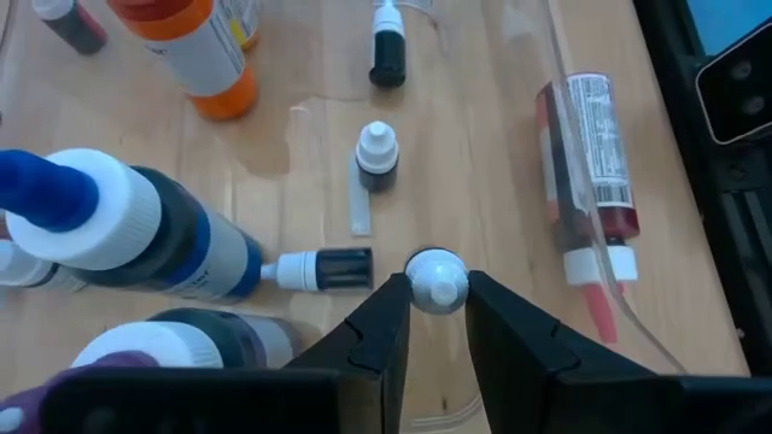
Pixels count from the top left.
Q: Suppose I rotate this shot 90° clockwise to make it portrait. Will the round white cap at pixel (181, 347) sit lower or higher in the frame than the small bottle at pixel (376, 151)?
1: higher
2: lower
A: 1
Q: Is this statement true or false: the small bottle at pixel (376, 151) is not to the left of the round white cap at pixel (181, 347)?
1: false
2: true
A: 2
